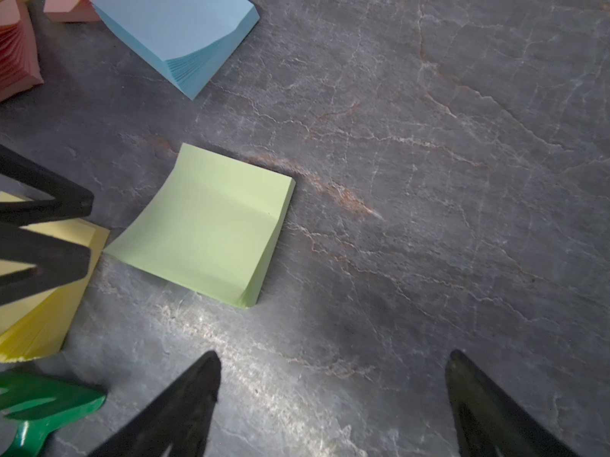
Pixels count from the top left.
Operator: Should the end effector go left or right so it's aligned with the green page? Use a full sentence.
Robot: To bring the tool in line with the green page, nudge it left.
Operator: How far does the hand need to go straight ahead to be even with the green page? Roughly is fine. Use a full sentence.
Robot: Depth-wise, along the approach, the green page lies in front of the fingers by 8 cm.
